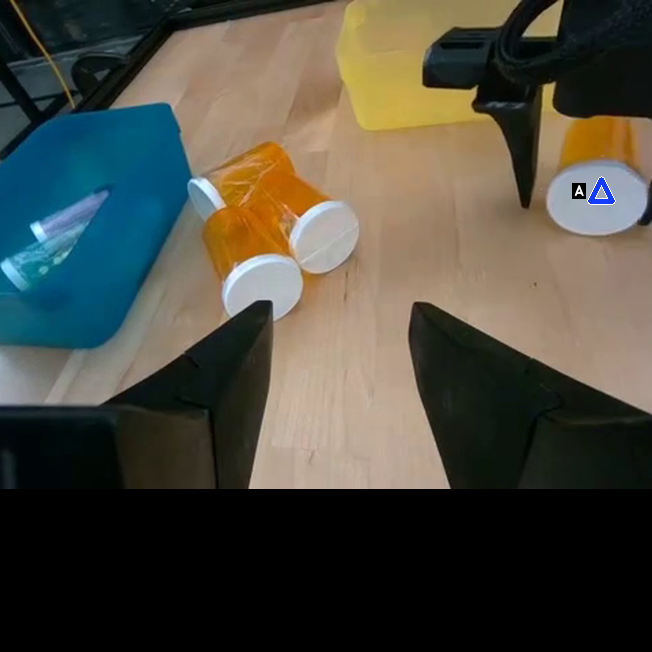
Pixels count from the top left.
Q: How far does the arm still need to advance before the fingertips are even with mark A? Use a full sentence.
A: Depth-wise, along the approach, mark A lies in front of the fingers by 131 mm.
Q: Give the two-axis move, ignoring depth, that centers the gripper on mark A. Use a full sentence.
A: Depth aside, aligning with mark A needs a move of 146 mm to the right and 6 mm up.
